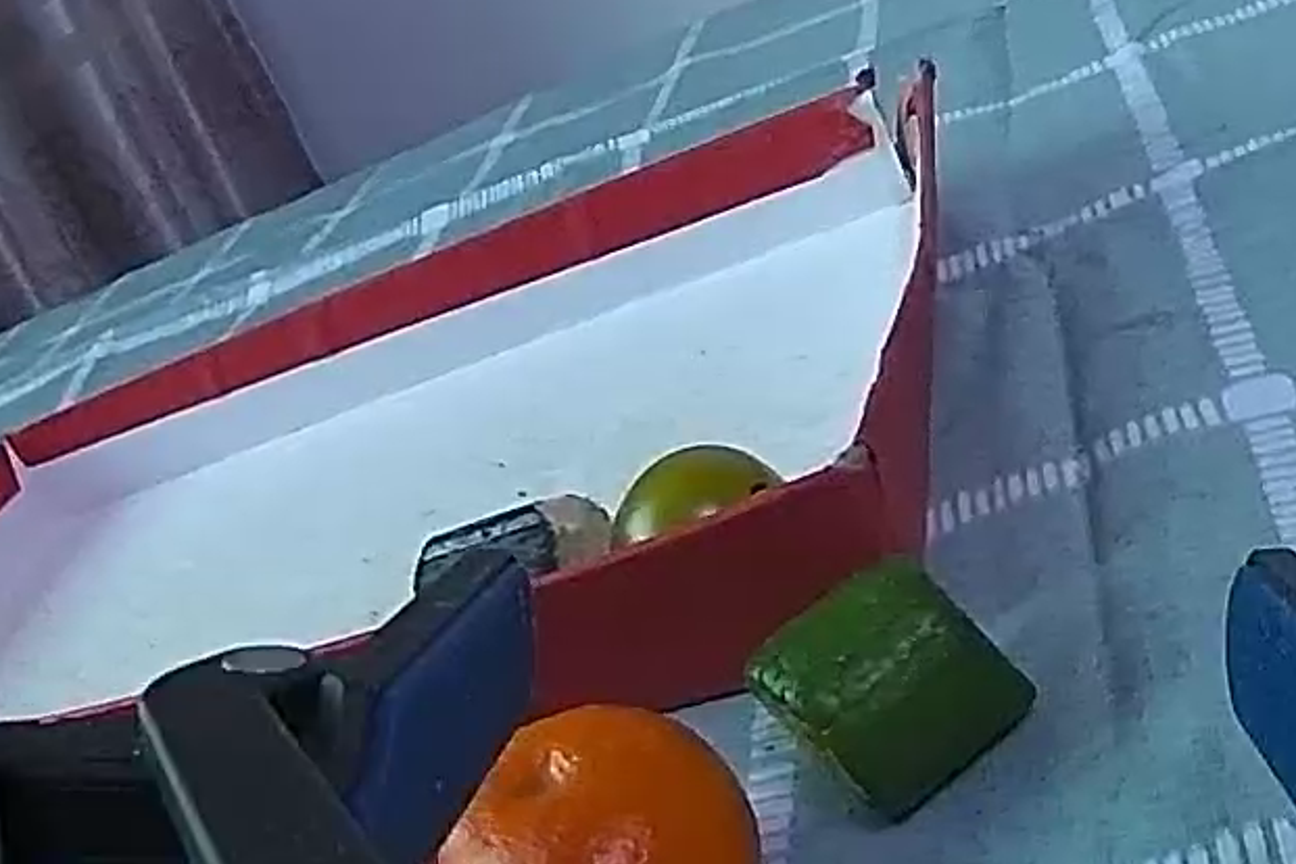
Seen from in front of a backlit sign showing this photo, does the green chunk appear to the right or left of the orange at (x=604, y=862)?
right

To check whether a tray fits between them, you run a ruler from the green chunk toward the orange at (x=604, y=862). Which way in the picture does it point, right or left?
left

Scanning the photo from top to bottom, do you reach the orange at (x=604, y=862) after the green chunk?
yes

